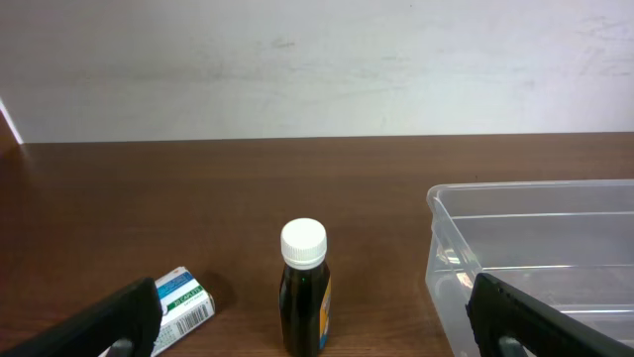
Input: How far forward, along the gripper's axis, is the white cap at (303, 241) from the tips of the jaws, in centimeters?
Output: 10 cm along the approach axis.
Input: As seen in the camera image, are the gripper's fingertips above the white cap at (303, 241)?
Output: No.
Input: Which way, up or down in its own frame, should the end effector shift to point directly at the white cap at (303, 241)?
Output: Move down.
